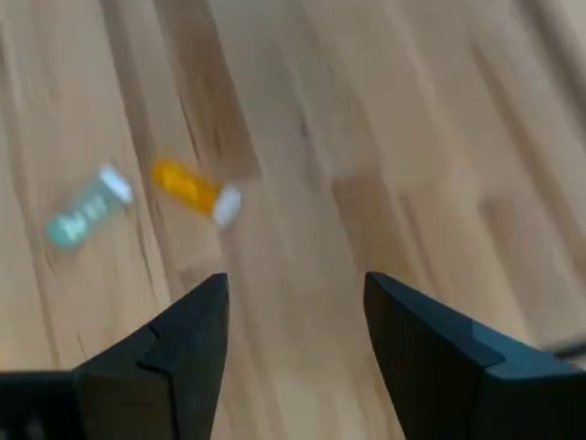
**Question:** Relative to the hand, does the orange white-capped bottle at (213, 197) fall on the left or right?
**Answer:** Left

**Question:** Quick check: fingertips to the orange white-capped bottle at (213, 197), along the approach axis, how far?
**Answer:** Approximately 17.6 cm

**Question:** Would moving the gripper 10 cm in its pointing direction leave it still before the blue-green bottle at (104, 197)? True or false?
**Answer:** True

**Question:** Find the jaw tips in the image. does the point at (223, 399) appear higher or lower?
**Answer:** Lower

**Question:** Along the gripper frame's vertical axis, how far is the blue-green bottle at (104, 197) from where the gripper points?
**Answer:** 2.9 cm down

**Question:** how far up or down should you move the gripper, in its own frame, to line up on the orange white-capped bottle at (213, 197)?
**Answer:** 2.8 cm down

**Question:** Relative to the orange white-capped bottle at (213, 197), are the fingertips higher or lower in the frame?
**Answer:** Lower

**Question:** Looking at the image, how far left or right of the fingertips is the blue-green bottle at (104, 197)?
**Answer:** 12.7 cm left

